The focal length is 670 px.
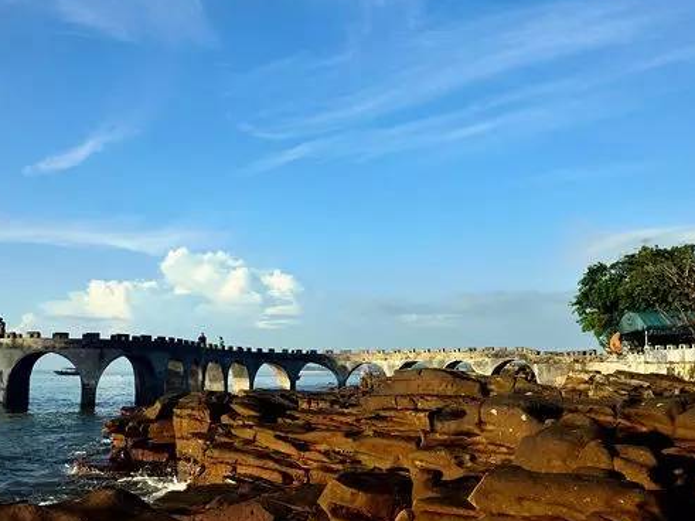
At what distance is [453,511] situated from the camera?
12321 mm

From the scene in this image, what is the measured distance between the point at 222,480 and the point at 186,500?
8630 millimetres

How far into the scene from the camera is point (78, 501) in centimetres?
1199

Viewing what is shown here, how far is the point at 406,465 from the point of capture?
2155 centimetres

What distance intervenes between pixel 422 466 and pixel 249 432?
10959 mm

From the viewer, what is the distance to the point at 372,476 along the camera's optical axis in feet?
50.9

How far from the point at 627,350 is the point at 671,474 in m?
66.9

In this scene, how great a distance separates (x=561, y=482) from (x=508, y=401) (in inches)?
428

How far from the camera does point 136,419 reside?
42663mm

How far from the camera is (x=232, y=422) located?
31.1m

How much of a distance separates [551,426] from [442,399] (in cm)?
1076

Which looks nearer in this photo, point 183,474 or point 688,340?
point 183,474

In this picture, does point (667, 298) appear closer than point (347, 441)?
No

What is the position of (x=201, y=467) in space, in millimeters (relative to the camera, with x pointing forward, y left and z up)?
(30442, 6713, -9534)

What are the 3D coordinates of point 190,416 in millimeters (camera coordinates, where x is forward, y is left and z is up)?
(36209, 8604, -8557)

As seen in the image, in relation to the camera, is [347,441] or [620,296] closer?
[347,441]

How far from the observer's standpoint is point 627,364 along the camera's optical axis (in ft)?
219

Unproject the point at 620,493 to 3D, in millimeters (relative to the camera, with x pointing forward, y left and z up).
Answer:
(11095, -4419, -3784)

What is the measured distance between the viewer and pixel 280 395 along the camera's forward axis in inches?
1854

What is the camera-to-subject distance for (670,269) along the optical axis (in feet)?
233

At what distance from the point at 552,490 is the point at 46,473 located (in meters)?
30.2

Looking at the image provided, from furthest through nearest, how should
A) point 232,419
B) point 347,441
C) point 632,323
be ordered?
point 632,323, point 232,419, point 347,441

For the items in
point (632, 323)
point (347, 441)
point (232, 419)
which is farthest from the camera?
point (632, 323)
